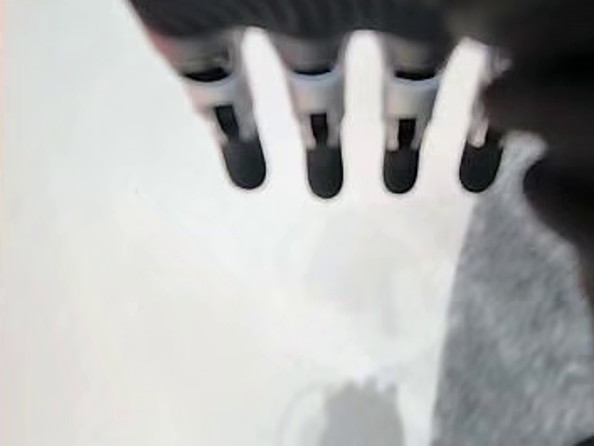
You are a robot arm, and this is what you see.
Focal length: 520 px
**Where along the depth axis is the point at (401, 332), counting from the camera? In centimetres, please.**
Around 61.8 centimetres.

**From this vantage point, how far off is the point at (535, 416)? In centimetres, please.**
It's 53.2 centimetres away.

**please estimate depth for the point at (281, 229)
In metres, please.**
0.729 metres from the camera.

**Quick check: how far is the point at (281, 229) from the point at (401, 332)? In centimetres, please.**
I'd say 22.1 centimetres.

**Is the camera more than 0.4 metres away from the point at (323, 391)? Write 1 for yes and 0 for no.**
1

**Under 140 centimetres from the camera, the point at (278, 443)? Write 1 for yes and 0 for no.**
1

